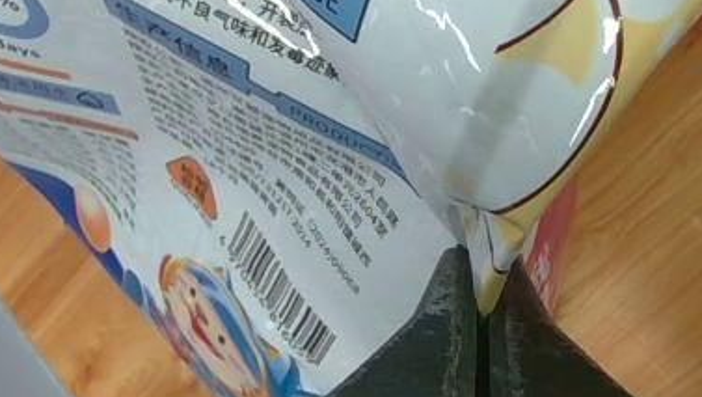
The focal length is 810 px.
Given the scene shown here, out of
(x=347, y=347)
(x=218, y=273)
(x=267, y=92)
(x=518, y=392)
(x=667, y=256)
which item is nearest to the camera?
(x=518, y=392)

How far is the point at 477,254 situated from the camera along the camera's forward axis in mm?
120

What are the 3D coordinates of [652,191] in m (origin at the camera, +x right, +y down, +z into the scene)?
(0.118, -0.003, 0.300)

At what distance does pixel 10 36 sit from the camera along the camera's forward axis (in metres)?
0.184

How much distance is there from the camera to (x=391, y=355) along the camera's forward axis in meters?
0.097

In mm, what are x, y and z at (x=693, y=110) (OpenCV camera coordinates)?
(130, -33, 289)

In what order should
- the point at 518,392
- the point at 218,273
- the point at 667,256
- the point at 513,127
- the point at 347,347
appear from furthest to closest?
the point at 667,256 → the point at 218,273 → the point at 347,347 → the point at 513,127 → the point at 518,392

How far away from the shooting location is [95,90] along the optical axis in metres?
0.186

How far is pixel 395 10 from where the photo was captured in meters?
0.109

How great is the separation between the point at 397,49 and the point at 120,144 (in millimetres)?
109

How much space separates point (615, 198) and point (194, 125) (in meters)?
0.189

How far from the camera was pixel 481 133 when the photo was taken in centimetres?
10.8

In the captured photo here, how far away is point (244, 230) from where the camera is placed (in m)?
0.188

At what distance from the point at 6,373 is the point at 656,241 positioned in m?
0.355

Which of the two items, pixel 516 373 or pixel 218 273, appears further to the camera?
pixel 218 273

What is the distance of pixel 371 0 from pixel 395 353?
4.7cm

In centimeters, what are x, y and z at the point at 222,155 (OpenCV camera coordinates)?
(-2.6, -0.9, 17.9)

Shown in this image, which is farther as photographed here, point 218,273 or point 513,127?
point 218,273

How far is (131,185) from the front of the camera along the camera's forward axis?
0.697ft

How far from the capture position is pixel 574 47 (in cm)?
10.0

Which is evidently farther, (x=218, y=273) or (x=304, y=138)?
(x=218, y=273)

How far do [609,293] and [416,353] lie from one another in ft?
0.777

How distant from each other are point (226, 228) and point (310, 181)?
0.036 metres
